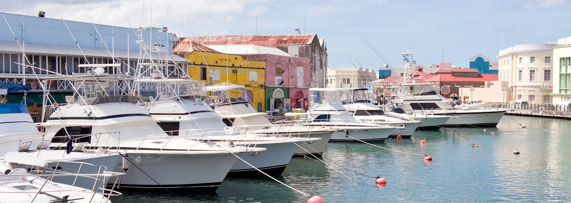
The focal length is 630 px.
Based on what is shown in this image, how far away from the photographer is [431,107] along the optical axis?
200 ft

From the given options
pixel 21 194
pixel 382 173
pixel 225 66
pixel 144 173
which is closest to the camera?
pixel 21 194

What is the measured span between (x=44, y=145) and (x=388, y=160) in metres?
18.3

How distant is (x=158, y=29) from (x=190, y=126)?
24.1 meters

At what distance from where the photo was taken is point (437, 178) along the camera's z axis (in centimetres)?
2667

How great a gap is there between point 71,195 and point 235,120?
18648mm

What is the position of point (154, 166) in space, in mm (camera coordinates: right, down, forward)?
(-4327, 2153, 21166)

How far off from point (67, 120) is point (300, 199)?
8.99 metres

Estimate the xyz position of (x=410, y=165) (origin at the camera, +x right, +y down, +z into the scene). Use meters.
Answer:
(6.16, 3.16, 30.99)

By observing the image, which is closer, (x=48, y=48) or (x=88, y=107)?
(x=88, y=107)

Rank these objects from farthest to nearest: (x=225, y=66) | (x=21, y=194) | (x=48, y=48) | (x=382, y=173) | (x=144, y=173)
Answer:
(x=225, y=66) → (x=48, y=48) → (x=382, y=173) → (x=144, y=173) → (x=21, y=194)

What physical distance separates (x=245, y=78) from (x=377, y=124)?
652 inches

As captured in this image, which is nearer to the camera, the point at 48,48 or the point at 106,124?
the point at 106,124

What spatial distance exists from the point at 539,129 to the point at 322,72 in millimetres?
27067

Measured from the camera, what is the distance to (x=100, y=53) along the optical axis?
40244 millimetres

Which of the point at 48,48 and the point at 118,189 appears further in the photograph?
the point at 48,48

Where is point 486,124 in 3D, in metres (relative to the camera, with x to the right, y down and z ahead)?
(19.17, 2.15, 59.80)

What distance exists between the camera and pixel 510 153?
36717 mm

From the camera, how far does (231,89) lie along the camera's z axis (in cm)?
3309

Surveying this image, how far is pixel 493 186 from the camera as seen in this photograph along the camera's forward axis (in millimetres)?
24574

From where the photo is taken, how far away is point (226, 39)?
233 feet

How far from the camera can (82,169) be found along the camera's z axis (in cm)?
1885

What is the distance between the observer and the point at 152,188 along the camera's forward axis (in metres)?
21.7
